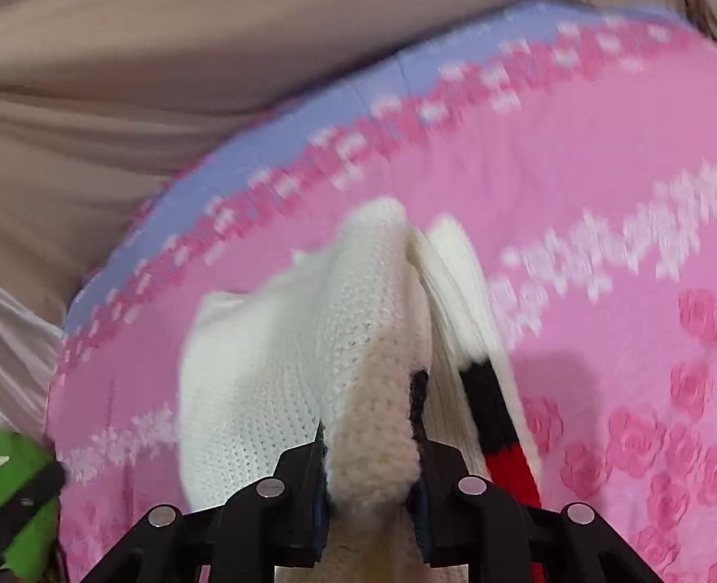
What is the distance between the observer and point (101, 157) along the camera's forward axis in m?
0.55

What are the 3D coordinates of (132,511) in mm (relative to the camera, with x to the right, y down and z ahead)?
(-263, 241, 289)

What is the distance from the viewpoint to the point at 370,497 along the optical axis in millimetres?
77

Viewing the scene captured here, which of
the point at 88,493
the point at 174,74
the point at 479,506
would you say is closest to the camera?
the point at 479,506

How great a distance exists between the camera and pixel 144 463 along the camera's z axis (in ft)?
1.03

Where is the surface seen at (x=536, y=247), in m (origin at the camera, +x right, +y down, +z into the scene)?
(0.126, -0.034, 0.232)

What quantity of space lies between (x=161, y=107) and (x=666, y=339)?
2.384ft

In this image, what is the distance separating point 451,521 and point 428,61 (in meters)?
0.52

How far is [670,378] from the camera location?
0.15 m

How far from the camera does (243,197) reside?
1.505 ft

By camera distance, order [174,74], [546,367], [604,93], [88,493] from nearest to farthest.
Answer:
[546,367], [604,93], [88,493], [174,74]

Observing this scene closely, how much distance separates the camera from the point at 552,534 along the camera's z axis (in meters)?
0.06

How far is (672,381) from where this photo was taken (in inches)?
5.72

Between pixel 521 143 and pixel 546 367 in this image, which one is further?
pixel 521 143

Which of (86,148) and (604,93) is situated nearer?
(604,93)

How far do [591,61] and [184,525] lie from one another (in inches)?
20.16

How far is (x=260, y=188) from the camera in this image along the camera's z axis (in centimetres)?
44.7

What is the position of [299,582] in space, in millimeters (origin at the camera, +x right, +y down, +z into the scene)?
(-18, 82, 76)

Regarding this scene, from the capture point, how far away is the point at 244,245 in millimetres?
397

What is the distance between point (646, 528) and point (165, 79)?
0.74 m

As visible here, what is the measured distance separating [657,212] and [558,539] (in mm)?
256

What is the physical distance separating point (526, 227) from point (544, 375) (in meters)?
0.11

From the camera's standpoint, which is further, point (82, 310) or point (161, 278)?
point (82, 310)
